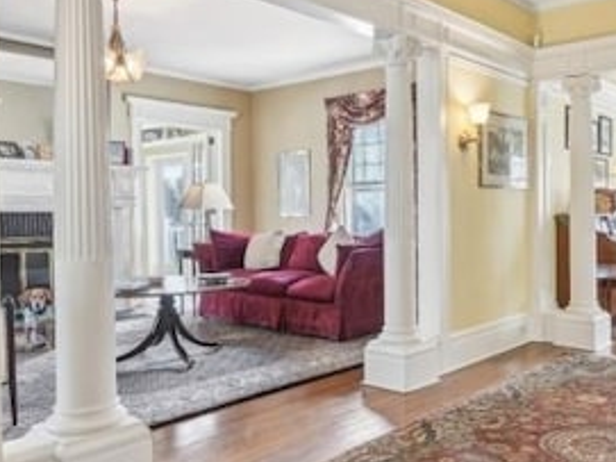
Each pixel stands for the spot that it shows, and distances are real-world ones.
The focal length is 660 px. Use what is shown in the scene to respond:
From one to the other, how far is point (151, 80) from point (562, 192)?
15.8 ft

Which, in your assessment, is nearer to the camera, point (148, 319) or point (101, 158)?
point (101, 158)

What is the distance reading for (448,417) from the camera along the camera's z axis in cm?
343

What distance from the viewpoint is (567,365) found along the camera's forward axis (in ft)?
14.5

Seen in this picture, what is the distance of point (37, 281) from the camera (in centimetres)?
600

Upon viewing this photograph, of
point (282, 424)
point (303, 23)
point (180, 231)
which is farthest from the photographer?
point (180, 231)

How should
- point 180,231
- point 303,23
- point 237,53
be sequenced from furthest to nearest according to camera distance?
point 180,231, point 237,53, point 303,23

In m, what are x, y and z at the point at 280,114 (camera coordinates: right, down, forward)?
(-0.29, -1.46, 8.78)

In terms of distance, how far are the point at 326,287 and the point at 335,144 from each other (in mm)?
2672

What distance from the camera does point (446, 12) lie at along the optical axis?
4427 mm

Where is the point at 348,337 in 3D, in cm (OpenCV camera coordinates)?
(37, 93, 566)

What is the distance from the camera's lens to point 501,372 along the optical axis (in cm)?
443

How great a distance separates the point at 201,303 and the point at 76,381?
15.7 feet

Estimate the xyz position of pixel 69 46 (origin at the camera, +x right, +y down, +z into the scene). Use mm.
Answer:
(-864, -680, 2733)

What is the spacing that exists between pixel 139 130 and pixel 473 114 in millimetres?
4568

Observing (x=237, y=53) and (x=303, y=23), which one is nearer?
(x=303, y=23)

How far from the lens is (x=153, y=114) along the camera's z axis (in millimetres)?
8244

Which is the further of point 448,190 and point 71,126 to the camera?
point 448,190

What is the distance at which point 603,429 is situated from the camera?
3095 millimetres

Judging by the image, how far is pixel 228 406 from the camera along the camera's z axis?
12.8 ft

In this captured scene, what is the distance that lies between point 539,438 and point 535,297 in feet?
8.37

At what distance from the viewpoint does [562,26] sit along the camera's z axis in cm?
511

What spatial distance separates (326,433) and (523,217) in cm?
287
